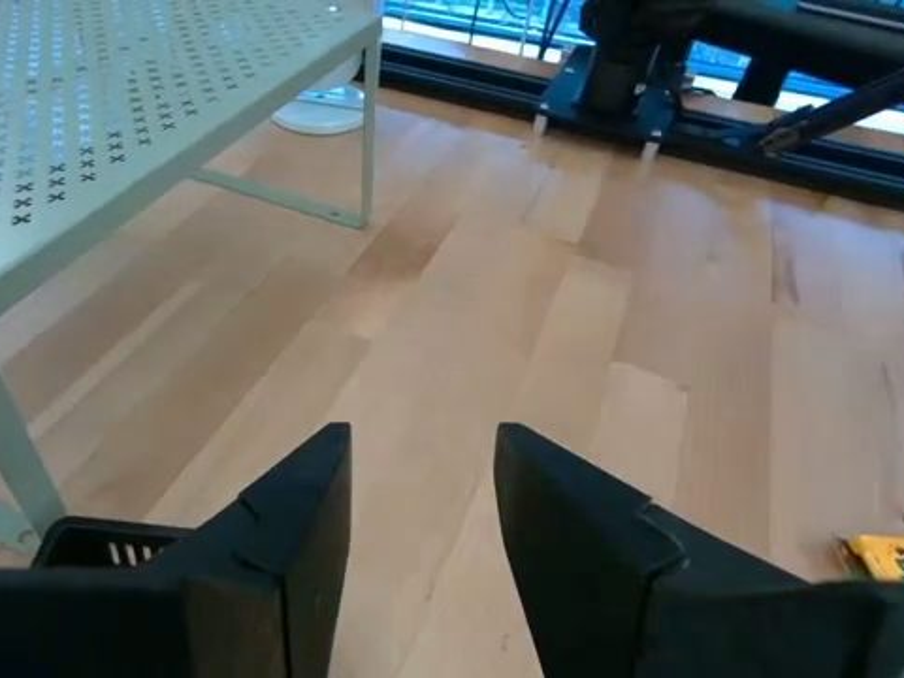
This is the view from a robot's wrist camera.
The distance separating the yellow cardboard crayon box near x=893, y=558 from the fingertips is thirty-one centimetres.
